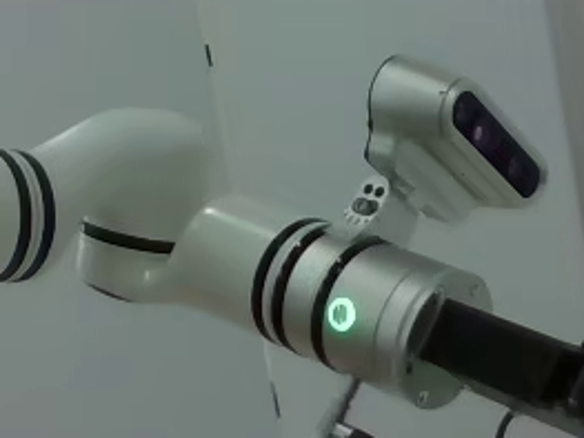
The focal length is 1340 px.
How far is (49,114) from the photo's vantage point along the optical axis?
4.279 ft

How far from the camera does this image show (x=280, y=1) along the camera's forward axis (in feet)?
4.089

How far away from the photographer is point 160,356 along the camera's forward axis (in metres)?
1.376

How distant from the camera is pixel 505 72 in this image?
1.237 metres

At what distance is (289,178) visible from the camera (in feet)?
4.156

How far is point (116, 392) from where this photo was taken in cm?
138.0

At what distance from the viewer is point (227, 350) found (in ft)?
4.505

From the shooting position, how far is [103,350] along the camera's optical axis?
54.16 inches

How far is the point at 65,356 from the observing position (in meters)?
1.375

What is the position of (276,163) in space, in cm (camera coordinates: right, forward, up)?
(-1.5, 126.7, 5.2)
